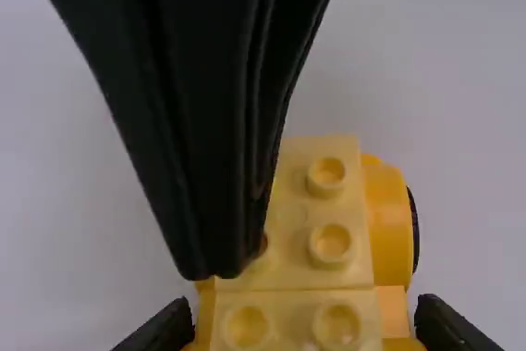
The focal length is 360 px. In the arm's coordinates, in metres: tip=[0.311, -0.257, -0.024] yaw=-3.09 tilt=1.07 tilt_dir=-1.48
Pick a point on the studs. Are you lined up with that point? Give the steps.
Studs: pixel (331, 244)
Spot straight below the gripper: (305, 317)
Error right in the picture ≈ 0.007 m
Error up in the picture ≈ 0.005 m
Picture right, in the arm's axes = (cos(yaw), sin(yaw)) = (cos(-3.09), sin(-3.09)) = (-0.999, -0.052)
Picture up, in the arm's axes = (-sin(yaw), cos(yaw)) = (0.052, -0.999)
Move = error right × picture right + error up × picture up = 0.007 × (-0.999, -0.052) + 0.005 × (0.052, -0.999) = (-0.007, -0.005) m
Goal = tip + move = (0.311, -0.257) + (-0.007, -0.005) = (0.304, -0.262) m
Distance to move = √((-0.007)² + (-0.005)²) = 0.009 m
Lined up (within 0.02 m)? 0.009 < 0.02, so yes
